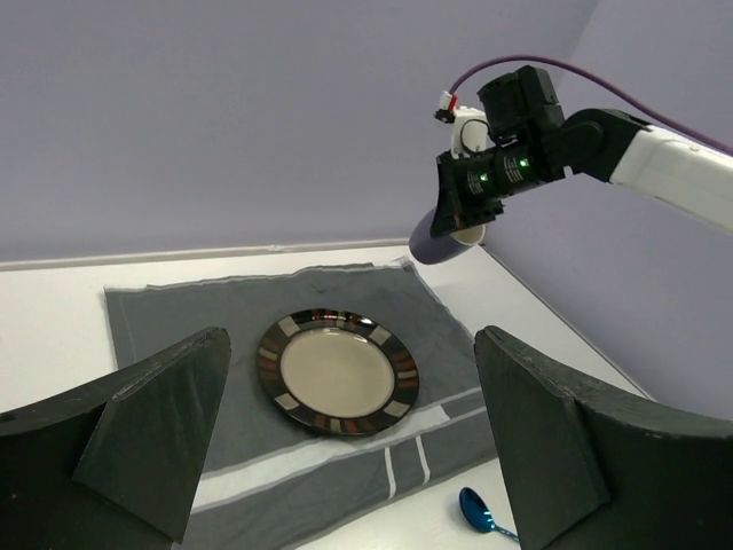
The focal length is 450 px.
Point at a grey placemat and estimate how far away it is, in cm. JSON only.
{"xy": [266, 509], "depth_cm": 44.6}
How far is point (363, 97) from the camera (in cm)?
73.2
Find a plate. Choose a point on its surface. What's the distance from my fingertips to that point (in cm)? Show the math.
Where the fingertips would meet: pixel (352, 330), depth ≈ 14.9 cm
Plate: pixel (335, 369), depth ≈ 61.4 cm
Forward = object depth − fingertip depth = 61.4 − 14.9 = 46.5 cm
Right of the fingertips ≈ -4.2 cm
Down from the fingertips ≈ 10.4 cm
Distance = √(forward² + right² + down²) = √(46.5² + (-4.2)² + 10.4²) = 47.8 cm
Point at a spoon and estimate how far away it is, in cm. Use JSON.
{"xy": [477, 512], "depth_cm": 49.4}
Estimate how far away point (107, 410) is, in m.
0.082
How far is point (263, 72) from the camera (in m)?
0.633
